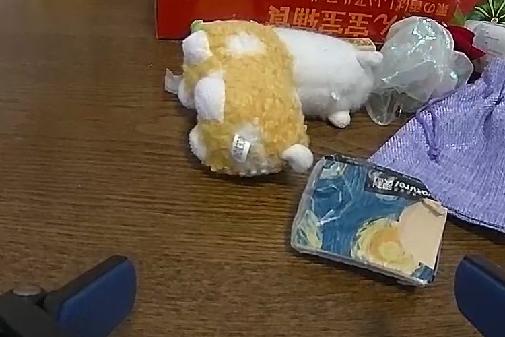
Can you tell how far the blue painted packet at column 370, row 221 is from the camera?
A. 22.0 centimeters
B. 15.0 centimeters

A

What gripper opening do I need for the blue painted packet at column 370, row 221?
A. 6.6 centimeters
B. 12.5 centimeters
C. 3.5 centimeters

A

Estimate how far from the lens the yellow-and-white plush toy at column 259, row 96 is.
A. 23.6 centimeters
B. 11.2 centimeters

A

